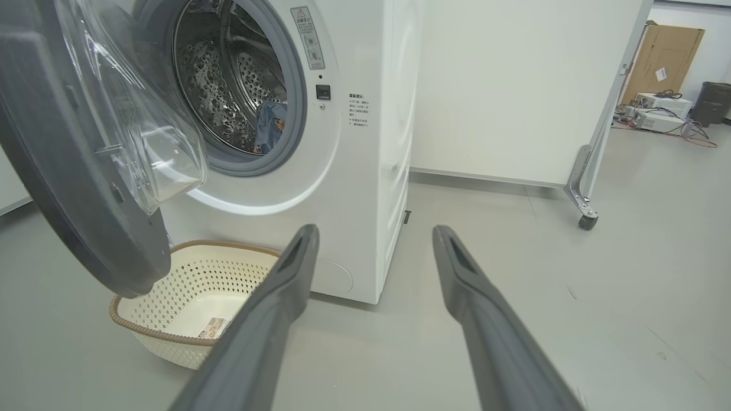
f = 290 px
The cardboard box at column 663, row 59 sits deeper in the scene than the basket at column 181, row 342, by 71 in.
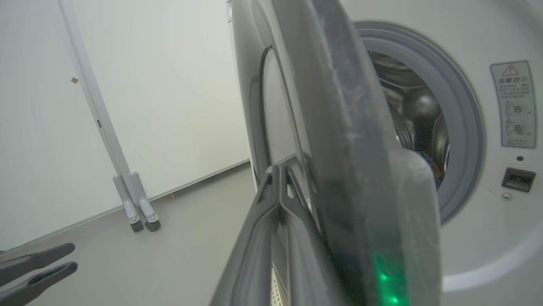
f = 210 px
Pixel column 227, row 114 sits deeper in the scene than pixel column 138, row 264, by 11 in.
